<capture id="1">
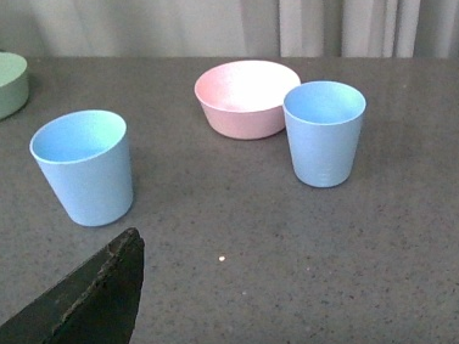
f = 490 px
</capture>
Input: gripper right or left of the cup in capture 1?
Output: right
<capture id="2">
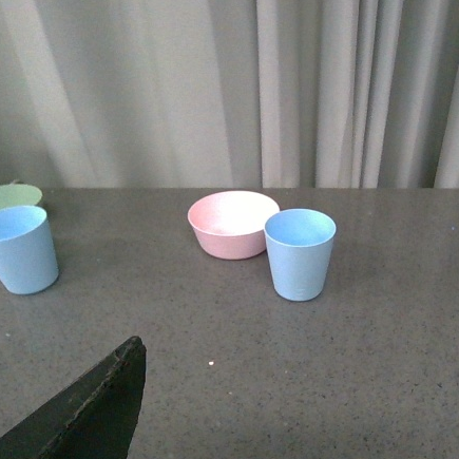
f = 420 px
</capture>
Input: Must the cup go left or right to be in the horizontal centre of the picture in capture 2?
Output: left
